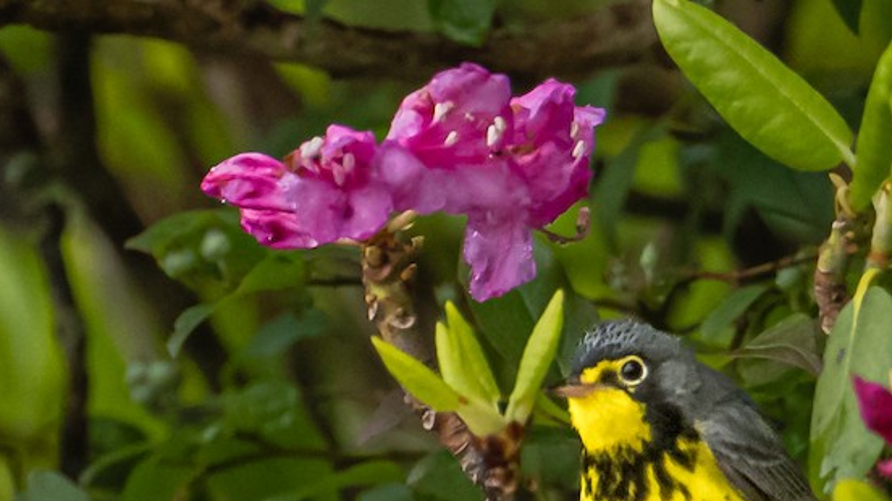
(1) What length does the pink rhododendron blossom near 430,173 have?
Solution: 101 millimeters
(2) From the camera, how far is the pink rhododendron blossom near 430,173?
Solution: 844 millimeters
